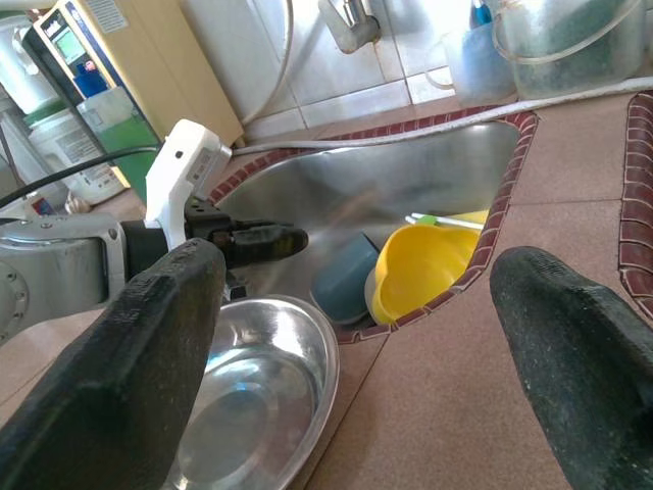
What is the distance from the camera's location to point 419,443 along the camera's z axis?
164mm

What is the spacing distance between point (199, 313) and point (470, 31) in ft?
1.44

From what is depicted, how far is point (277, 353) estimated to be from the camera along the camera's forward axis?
23.0cm

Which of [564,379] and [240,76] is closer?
[564,379]

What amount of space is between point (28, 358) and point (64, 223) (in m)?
0.22

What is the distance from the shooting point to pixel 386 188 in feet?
1.82

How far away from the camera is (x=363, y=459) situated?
0.17 meters

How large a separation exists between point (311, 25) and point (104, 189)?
0.52 meters

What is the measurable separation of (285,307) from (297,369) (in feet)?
0.11

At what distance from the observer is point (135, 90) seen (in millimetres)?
558

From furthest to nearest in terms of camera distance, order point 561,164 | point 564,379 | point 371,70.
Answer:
point 371,70 > point 561,164 > point 564,379

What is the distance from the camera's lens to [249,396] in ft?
0.72

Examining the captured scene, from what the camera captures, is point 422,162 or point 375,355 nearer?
point 375,355

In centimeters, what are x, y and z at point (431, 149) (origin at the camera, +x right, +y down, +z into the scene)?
(12.4, -10.7, 48.2)

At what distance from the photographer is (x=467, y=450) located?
0.15 metres

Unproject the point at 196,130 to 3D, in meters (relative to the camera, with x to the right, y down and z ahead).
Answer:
(-0.082, -0.070, 0.261)

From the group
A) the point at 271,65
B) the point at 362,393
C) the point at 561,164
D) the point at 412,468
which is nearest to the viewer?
the point at 412,468

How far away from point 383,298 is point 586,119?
0.727 feet

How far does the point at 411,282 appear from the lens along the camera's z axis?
0.38 meters

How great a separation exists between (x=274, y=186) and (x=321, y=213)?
0.273 feet

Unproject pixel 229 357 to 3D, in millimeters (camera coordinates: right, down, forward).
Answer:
(-57, 69, 242)

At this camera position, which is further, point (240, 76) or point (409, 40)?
point (240, 76)

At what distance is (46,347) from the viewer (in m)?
0.37
